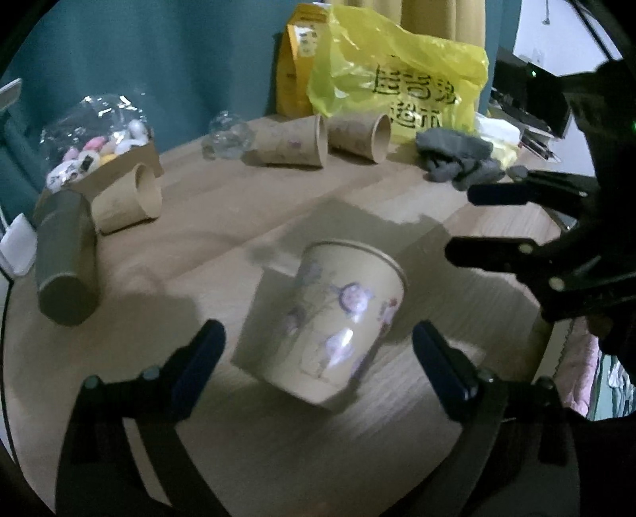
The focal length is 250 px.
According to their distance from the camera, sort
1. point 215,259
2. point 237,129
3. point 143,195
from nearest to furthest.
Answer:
point 215,259 → point 143,195 → point 237,129

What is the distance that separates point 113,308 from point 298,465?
0.681 feet

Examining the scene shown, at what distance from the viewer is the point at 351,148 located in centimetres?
31.0

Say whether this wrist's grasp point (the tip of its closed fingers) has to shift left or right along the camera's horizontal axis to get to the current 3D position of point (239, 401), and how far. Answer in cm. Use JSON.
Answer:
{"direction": "left", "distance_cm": 5.0}

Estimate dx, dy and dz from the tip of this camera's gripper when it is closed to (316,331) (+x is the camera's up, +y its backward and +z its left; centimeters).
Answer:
(0.1, 2.1, 0.0)

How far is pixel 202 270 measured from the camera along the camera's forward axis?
202 millimetres

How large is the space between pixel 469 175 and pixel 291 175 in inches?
9.49

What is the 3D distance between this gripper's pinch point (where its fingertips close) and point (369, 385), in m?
0.062

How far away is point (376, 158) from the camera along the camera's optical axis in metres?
0.318

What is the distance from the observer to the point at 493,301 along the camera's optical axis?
178mm

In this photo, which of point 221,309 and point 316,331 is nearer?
point 316,331

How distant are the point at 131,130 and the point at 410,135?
470mm

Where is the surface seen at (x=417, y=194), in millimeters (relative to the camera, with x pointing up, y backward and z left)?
(79, -275, -124)

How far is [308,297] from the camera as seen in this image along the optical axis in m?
0.121

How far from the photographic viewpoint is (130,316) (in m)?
0.166

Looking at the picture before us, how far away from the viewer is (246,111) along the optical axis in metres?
0.439

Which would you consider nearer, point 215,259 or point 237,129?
point 215,259

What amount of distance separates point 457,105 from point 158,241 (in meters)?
0.489

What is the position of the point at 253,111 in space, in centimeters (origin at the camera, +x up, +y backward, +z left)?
(31.7, -44.8, 13.5)

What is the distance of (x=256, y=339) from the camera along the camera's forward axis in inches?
6.43

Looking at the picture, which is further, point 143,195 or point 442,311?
point 143,195

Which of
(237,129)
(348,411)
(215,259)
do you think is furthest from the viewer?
(237,129)

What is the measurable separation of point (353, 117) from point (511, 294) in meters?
0.292

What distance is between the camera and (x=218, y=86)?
0.364 metres

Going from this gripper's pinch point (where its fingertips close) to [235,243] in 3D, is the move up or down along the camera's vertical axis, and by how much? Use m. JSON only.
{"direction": "up", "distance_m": 0.049}

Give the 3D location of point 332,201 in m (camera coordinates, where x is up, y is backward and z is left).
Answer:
(0.063, -0.263, -0.018)

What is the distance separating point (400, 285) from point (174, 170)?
37.8cm
